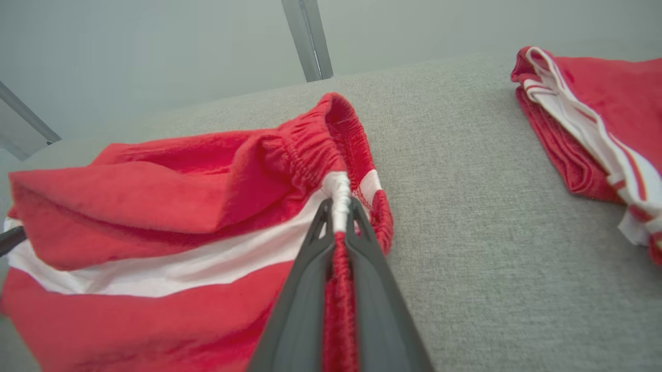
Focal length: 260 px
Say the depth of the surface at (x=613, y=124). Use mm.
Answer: I'd estimate 144 millimetres.
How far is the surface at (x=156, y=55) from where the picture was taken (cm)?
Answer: It's 57 centimetres away.
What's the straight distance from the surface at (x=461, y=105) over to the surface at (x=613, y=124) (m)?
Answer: Looks like 0.10 metres.
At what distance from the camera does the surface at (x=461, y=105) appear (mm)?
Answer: Looks like 216 millimetres.
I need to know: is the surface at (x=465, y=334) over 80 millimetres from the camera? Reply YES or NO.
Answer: YES
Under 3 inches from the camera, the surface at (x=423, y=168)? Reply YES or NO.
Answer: NO
